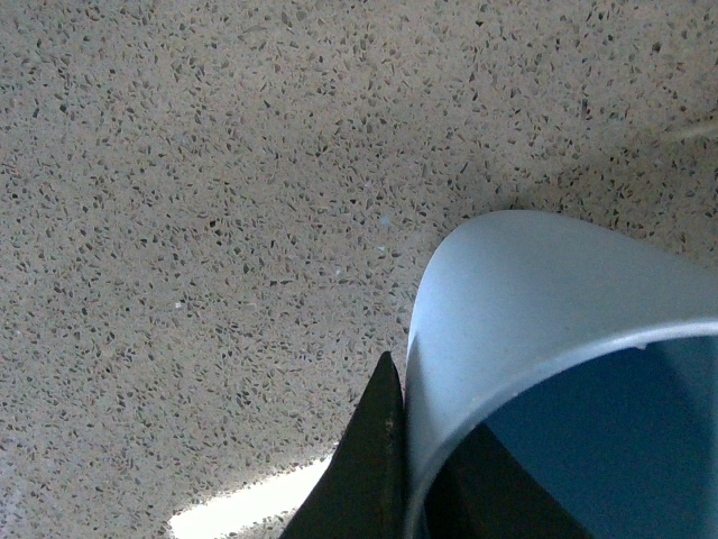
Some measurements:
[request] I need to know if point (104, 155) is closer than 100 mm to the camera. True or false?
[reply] False.
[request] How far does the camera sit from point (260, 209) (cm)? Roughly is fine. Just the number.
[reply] 17
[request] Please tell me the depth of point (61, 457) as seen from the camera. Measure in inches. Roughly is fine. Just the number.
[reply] 8
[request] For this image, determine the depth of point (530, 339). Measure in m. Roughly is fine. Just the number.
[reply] 0.06
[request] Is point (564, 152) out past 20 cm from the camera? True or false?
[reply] False.
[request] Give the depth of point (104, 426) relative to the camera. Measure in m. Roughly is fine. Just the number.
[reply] 0.19
